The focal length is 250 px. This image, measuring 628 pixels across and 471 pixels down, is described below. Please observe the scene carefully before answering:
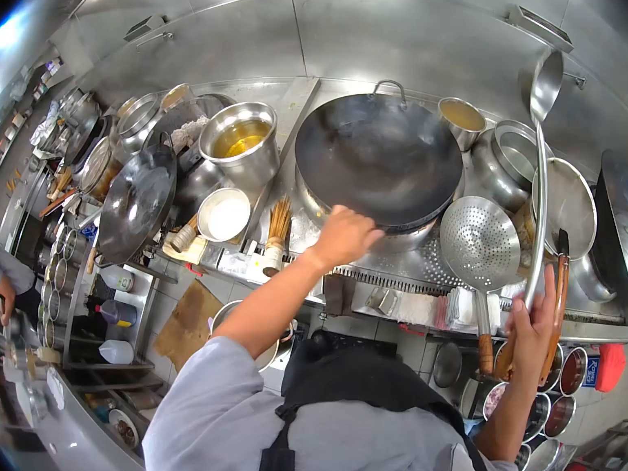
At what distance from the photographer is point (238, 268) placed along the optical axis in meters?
0.704

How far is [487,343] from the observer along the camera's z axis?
42.1 centimetres

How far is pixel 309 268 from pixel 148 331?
1.743 metres

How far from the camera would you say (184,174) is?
820 mm

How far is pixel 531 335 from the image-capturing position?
0.225 metres

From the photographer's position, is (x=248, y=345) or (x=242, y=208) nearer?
(x=248, y=345)

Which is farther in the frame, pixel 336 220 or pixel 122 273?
pixel 122 273

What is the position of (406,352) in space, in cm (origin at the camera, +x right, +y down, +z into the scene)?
(51.5, 66.1, 124.2)

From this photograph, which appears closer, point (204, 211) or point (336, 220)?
point (336, 220)

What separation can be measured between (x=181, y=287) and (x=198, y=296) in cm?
23.3

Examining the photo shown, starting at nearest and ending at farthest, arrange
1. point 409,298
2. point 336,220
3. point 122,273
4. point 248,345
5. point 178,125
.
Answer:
point 248,345, point 336,220, point 409,298, point 178,125, point 122,273

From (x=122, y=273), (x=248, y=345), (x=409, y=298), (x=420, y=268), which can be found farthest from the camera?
(x=122, y=273)

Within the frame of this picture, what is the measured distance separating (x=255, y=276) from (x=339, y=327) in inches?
32.63

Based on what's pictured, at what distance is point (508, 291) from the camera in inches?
24.16

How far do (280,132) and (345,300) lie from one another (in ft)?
2.128

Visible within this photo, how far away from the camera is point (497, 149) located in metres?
0.651

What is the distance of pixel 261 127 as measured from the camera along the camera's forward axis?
0.732m

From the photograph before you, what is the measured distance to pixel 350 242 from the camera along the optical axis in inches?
17.47

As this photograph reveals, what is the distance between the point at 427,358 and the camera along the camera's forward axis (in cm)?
121.0

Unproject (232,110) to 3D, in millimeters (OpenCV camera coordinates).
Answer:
(-255, -386, 678)

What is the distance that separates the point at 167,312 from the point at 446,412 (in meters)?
1.809

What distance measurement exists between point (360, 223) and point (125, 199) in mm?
939

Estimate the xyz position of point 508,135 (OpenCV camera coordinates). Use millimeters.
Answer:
(780, -414, 728)
